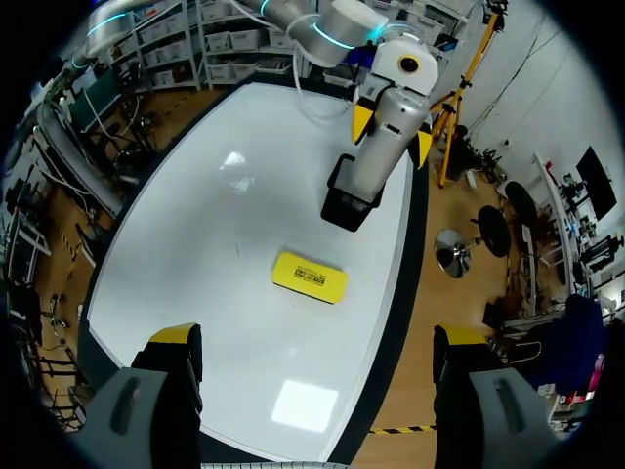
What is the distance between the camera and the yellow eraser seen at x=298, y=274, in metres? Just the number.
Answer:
0.299
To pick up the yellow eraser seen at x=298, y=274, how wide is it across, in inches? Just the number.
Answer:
1.9
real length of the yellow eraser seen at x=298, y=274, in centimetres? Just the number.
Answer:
11.0
